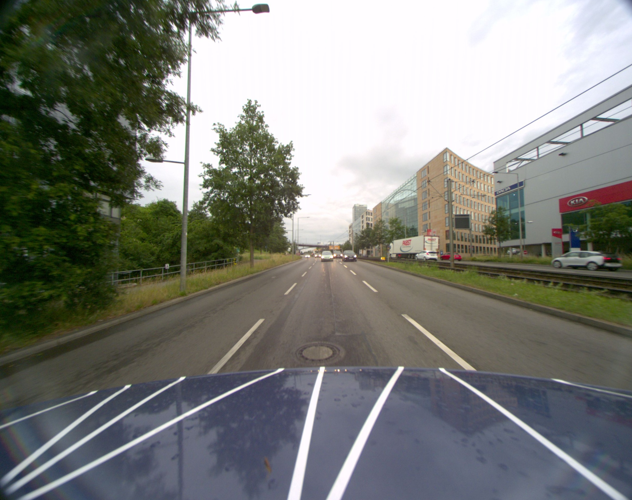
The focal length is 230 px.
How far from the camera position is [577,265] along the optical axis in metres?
18.6

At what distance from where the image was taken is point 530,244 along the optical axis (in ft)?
136

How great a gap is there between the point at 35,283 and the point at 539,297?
12.1 meters

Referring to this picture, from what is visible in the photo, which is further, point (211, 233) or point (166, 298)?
point (211, 233)

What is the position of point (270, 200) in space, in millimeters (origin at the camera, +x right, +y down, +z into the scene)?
(-3504, -3871, 18211)

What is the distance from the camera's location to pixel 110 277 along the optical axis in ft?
17.4

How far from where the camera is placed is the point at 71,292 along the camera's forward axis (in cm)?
448

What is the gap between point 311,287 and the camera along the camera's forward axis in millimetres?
10562

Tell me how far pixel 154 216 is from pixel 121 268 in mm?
49678

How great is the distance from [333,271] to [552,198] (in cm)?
3856

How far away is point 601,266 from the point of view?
665 inches

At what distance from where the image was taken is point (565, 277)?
12.1m

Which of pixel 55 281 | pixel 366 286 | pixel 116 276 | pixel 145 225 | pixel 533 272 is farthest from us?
pixel 145 225

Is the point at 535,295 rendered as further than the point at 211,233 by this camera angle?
No

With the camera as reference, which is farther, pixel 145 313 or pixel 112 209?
pixel 112 209

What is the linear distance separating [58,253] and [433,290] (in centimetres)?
1018

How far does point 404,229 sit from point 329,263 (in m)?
44.7

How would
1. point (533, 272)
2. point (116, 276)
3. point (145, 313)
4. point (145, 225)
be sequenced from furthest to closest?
point (145, 225)
point (533, 272)
point (145, 313)
point (116, 276)

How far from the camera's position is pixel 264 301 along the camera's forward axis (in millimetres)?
8006

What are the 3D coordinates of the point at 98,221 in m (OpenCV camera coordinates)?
(-4.55, -0.60, 5.01)

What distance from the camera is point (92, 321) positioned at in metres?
5.16

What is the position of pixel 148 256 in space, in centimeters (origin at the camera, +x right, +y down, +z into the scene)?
(-2172, 90, 3100)

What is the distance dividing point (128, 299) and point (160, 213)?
4938 centimetres
